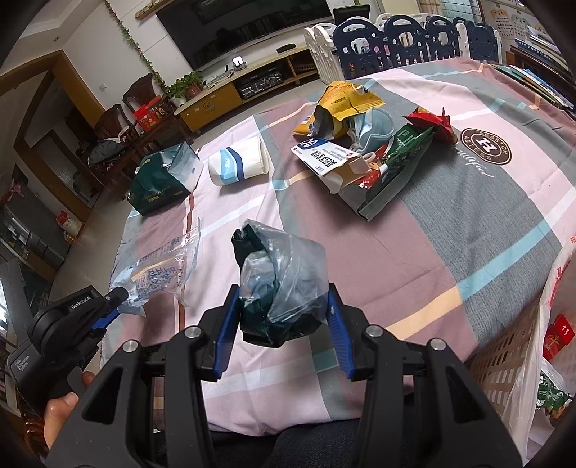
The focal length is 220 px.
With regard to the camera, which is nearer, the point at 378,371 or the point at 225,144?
the point at 378,371

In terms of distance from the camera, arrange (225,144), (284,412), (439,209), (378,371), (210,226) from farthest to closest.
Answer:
1. (225,144)
2. (210,226)
3. (439,209)
4. (284,412)
5. (378,371)

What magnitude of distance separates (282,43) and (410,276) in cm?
265.4

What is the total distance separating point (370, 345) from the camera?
6.8 cm

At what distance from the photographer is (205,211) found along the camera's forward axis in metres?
0.314

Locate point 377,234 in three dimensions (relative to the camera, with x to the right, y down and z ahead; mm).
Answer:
(83, 1, 187)

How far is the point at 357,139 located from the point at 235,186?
0.606 feet

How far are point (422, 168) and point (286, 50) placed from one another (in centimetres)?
234.3

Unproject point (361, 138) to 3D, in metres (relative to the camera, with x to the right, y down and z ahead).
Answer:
(0.083, -0.104, 0.215)

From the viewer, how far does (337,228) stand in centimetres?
20.8

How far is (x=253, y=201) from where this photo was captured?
0.280 m

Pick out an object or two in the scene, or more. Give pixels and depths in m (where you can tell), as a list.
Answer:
- white plastic bag (530, 377)
- white box (324, 157): 0.199 m

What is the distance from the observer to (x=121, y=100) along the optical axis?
1799 millimetres

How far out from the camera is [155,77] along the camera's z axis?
68.27 inches

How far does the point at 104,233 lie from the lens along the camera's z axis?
77.76 inches

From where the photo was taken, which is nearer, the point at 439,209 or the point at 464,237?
the point at 464,237

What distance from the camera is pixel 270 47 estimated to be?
5.826ft

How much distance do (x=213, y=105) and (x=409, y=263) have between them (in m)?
2.255
